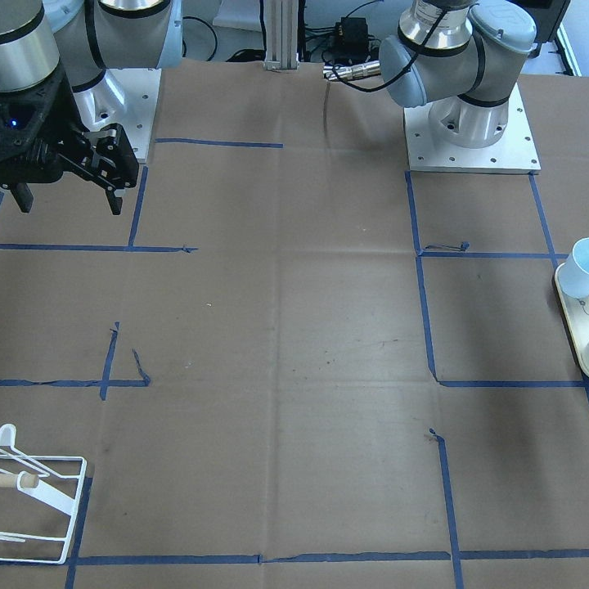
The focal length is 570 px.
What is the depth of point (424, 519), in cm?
76.6
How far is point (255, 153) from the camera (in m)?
1.083
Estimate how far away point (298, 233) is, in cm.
98.9
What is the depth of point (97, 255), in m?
0.949
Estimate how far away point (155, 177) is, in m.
1.040
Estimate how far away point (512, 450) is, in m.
0.824
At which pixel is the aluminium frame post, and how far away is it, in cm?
(281, 15), 108.7 cm
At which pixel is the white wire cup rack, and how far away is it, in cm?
(2, 504), 74.6 cm
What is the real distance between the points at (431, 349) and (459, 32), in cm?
48.9
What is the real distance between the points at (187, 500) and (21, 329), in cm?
37.7
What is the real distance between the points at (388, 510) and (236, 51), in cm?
197.6
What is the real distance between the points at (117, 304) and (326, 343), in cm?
34.0
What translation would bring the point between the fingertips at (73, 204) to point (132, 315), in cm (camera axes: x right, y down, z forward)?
-3.5, 12.5, 29.6
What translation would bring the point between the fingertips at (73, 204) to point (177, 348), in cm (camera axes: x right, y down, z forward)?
4.1, 17.5, 27.1
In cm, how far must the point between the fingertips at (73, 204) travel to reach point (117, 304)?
33.1
